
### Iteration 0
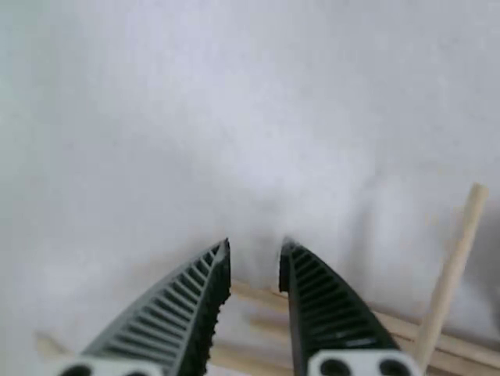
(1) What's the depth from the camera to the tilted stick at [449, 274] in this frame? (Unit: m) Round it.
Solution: 0.13 metres

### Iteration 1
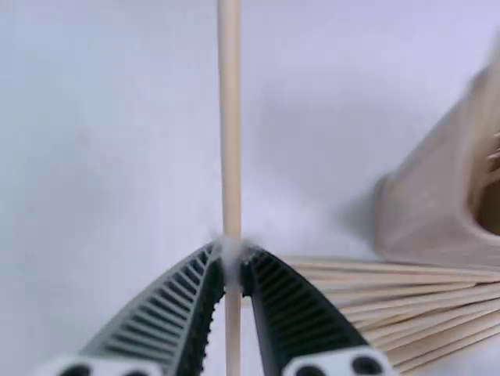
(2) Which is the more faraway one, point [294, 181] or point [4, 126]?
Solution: point [4, 126]
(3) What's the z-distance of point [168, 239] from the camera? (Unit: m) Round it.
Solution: 0.33 metres

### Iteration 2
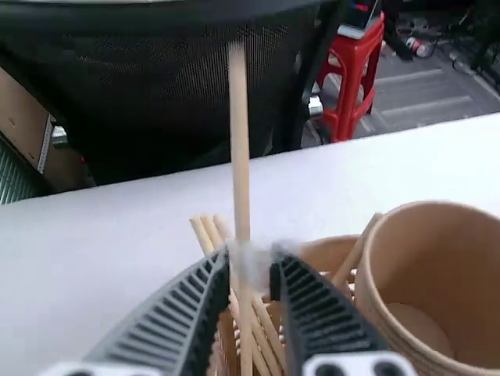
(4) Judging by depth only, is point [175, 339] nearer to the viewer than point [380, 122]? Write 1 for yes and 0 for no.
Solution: 1
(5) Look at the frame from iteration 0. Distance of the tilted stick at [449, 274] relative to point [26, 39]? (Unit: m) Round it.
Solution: 0.18 metres
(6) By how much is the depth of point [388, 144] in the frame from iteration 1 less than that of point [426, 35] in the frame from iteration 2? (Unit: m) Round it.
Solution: 1.69 metres
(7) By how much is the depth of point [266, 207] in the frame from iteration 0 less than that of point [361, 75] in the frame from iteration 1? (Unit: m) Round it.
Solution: 0.20 metres
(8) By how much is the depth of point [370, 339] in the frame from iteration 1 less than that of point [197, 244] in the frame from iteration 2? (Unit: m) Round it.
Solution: 0.07 metres
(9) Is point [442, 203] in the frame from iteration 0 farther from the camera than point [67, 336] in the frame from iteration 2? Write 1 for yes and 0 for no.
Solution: 0
